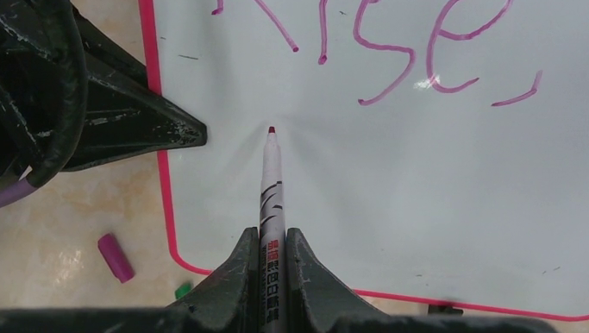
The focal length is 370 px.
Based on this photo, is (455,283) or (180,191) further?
(455,283)

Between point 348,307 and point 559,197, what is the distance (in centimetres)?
20.9

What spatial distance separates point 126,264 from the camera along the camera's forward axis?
11.79 inches

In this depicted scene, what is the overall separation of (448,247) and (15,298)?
0.341 meters

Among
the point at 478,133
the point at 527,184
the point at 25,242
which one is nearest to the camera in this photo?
the point at 478,133

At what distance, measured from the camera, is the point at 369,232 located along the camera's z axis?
249 millimetres

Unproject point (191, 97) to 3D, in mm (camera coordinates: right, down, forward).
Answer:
(-52, -35, 190)

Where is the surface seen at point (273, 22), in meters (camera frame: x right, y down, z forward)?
(-0.009, -0.062, 0.164)

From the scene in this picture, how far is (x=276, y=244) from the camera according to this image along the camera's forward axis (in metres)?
0.118

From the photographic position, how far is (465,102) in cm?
18.4

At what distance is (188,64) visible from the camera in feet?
0.585

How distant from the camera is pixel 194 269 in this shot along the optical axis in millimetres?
286

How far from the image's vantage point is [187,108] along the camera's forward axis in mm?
194

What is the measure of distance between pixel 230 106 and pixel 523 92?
14.2 cm

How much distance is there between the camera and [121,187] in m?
0.311

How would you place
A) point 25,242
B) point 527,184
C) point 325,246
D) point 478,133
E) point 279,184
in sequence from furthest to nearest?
point 25,242, point 325,246, point 527,184, point 478,133, point 279,184

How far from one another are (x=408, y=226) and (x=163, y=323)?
0.229m

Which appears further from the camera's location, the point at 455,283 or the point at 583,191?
the point at 455,283

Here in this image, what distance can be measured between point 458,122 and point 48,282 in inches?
12.86

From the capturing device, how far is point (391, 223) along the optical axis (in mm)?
242

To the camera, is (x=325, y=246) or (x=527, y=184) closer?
(x=527, y=184)

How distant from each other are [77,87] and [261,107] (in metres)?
0.092

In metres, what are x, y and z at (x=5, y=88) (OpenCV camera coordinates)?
(-0.121, -0.033, 0.153)
